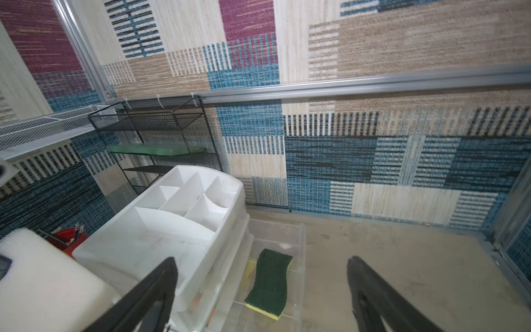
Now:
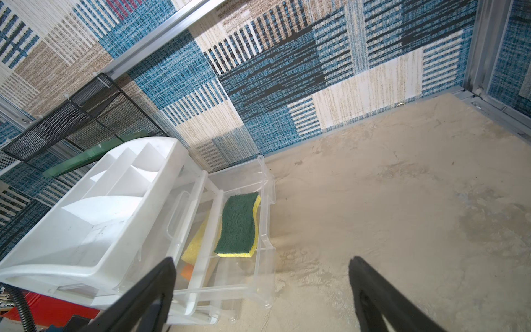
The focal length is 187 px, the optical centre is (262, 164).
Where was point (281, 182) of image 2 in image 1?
[305, 247]
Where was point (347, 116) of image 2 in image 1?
[378, 212]
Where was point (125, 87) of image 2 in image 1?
[206, 109]
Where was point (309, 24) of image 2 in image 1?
[376, 134]
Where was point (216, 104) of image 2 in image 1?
[271, 153]
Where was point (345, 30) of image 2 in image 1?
[403, 151]
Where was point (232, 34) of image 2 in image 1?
[313, 114]
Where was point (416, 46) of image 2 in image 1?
[456, 188]
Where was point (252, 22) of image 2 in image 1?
[333, 114]
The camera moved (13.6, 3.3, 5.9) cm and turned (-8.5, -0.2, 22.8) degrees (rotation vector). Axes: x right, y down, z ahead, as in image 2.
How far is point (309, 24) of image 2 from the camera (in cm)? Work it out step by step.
Same point in image 1: (376, 134)
Lens distortion: small, but non-square pixels can throw off triangulation
Depth: about 41.0 cm
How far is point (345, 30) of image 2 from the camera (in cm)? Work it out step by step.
Same point in image 1: (403, 151)
Lens distortion: small, but non-square pixels can throw off triangulation
Depth: about 41.2 cm
